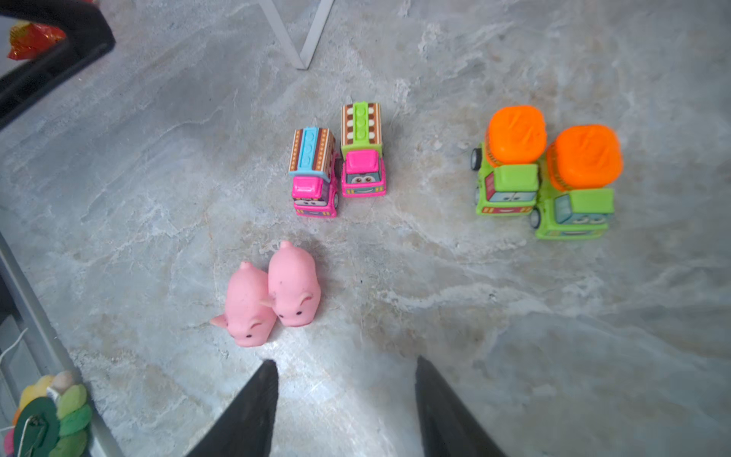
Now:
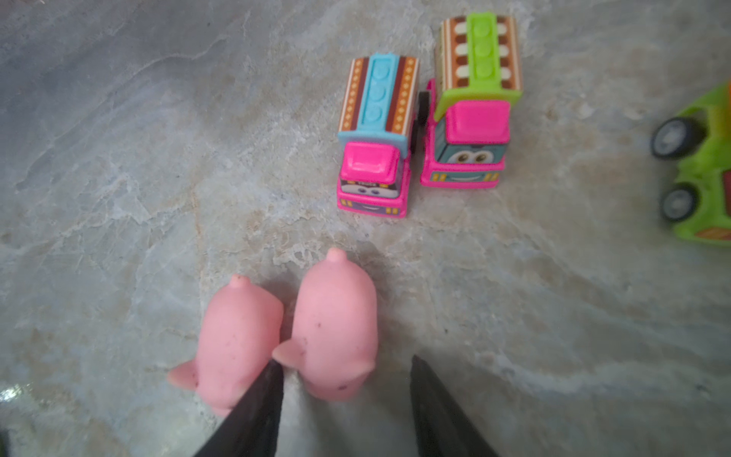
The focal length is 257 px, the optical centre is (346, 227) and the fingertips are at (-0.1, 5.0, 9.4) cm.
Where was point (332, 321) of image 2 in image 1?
[287, 279]
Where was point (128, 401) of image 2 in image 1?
[171, 350]
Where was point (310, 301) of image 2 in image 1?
[277, 266]
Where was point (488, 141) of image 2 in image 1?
[367, 171]
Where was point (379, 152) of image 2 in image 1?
[310, 181]
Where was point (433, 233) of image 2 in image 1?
[353, 225]
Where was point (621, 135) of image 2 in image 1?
[456, 158]
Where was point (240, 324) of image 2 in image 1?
[248, 288]
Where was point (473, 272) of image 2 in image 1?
[376, 246]
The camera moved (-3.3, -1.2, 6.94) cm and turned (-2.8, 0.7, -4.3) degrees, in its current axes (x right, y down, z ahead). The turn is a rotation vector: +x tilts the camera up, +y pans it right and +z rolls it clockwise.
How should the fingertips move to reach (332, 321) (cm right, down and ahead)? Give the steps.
Match in image 1: (287, 279)
Lens distortion: small
Corrected for the turn = (287, 279) rotated by (2.8, -0.7, 4.3) degrees = (281, 262)
Shift in y = 262 - 321 = -59 px
Pixels from centre = 262 - 227 = 35 px
Depth = (focal length * move down - pixels from centre * move ahead) / shift = (257 * (-1.2) - 35 * 6.94) / (-59) = (-308.4 - 242.9) / (-59) = -551.3 / (-59) = 9.3 cm
Right of the camera: about -0.5 cm
Down from the camera: about 3.2 cm
Offset = (right, down, depth) - fingertips = (-0.5, 3.2, 9.3) - (-0.1, 5.0, 9.4) = (-0.4, -1.8, -0.1) cm
Between the fingers? maybe
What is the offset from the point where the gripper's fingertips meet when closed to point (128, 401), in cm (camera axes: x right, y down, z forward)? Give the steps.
Match in image 1: (171, 350)
Lens distortion: small
Corrected for the turn = (171, 350) rotated by (2.8, -0.7, 4.3) degrees = (162, 323)
Shift in y = 323 - 401 = -78 px
Pixels from centre = 323 - 227 = 96 px
Depth = (focal length * move down - pixels from centre * move ahead) / shift = (257 * (-1.2) - 96 * 6.94) / (-78) = (-308.4 - 666.24) / (-78) = -974.64 / (-78) = 12.5 cm
Right of the camera: about -10.6 cm
Down from the camera: about 8.0 cm
Offset = (right, down, depth) - fingertips = (-10.6, 8.0, 12.5) - (-0.1, 5.0, 9.4) = (-10.5, 3.0, 3.1) cm
Between the fingers? no
